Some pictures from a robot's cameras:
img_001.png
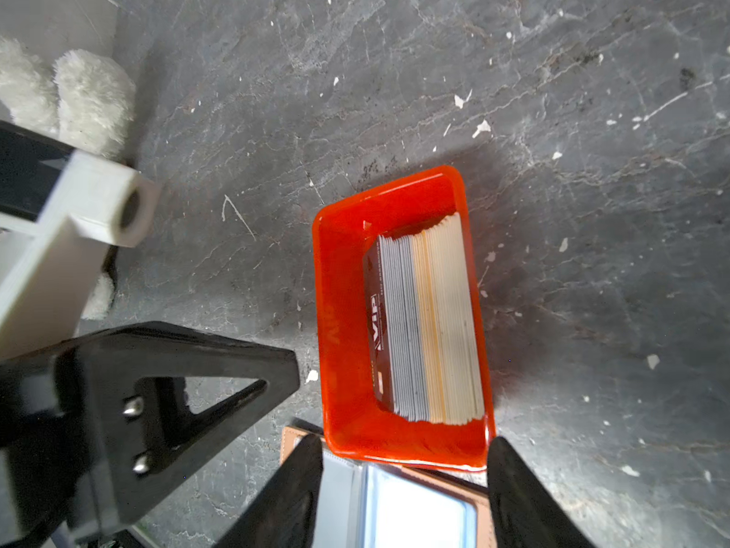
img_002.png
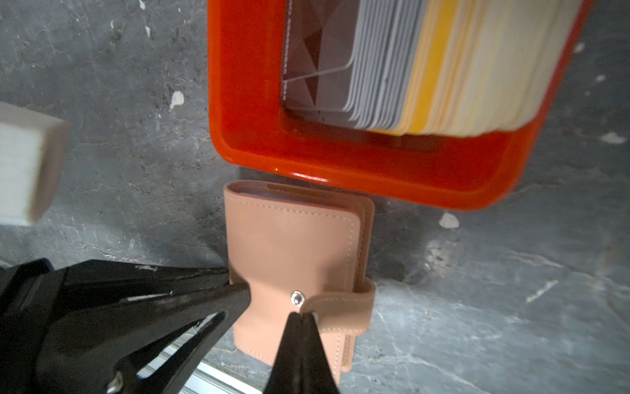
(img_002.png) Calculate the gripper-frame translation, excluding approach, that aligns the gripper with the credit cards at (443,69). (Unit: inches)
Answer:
Right 1.4 inches, then up 3.5 inches
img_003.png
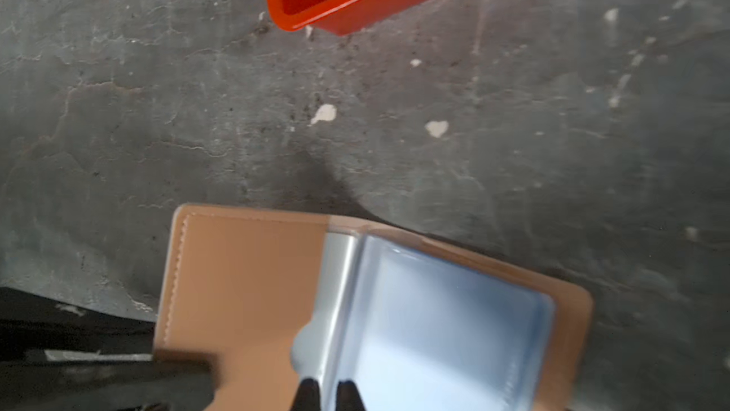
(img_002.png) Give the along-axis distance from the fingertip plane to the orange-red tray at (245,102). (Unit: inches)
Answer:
1.4 inches
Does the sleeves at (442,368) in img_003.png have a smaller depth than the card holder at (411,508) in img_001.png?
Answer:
Yes
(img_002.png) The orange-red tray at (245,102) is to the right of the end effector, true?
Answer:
No
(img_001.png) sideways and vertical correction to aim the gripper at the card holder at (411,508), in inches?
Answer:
Right 0.2 inches, then down 4.2 inches
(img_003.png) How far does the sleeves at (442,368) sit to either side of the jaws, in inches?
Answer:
Right 1.8 inches
